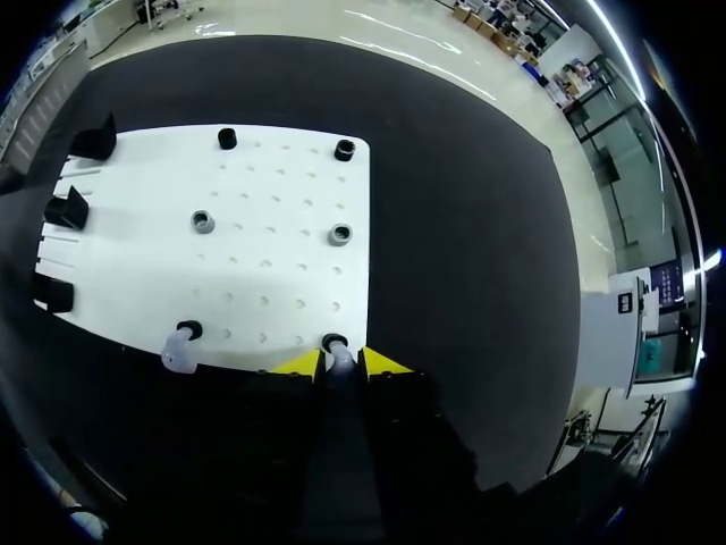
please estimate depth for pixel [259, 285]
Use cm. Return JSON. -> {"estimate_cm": 13}
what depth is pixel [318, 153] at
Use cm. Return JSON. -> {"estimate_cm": 15}
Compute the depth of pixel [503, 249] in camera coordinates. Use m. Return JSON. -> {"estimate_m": 0.19}
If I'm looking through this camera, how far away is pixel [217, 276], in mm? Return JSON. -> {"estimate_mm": 120}
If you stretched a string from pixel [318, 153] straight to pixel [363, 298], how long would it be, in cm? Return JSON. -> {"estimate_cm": 10}
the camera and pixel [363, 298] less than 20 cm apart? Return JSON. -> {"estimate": true}
